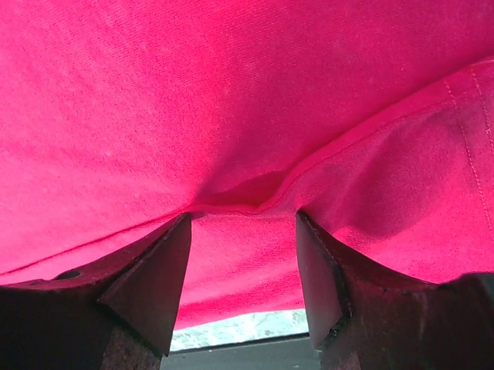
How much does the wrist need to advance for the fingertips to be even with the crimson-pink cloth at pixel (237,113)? 1.5 cm
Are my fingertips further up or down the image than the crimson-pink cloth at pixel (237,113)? down
